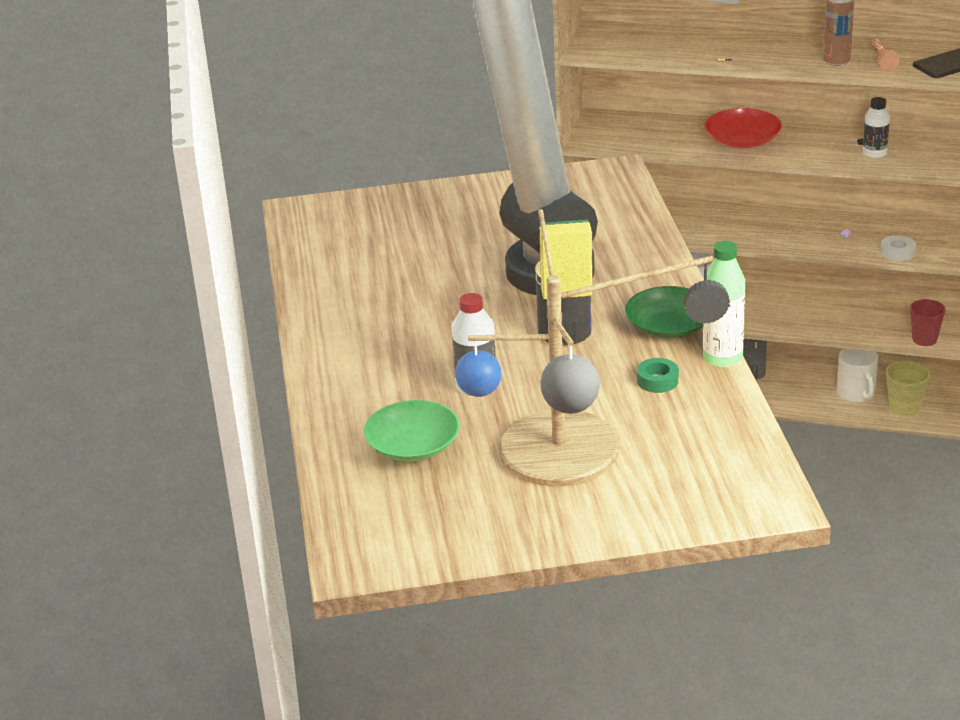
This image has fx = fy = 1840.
Could you estimate how far the spot at pixel (550, 294) is from the camera?

The distance between the lens and the spot at pixel (550, 294) is 2.17 m.

The bottle at (729, 327) is how far from the camera?

The distance between the lens and the bottle at (729, 327) is 2.41 m.

Estimate how far from the lens the spot at pixel (570, 484) is.

Relative to the camera, the spot at pixel (570, 484) sits at a depth of 2.25 m.

What's the depth of the bowl at (411, 430) in this frame?

By my estimate, the bowl at (411, 430) is 2.36 m from the camera.

What depth does the camera see the spot at pixel (491, 60) at?

Seen from the camera, the spot at pixel (491, 60) lies at a depth of 2.43 m.

Who's farther from the camera here, the spot at pixel (727, 257) or the ball at (570, 384)?

Of the spot at pixel (727, 257) and the ball at (570, 384), the more distant from the viewpoint is the spot at pixel (727, 257).

Estimate, in the real 3D scene, the distance from the spot at pixel (550, 294) to the bottle at (729, 327).

A string stretched from the spot at pixel (550, 294) to the bottle at (729, 327) would measure 0.34 m.

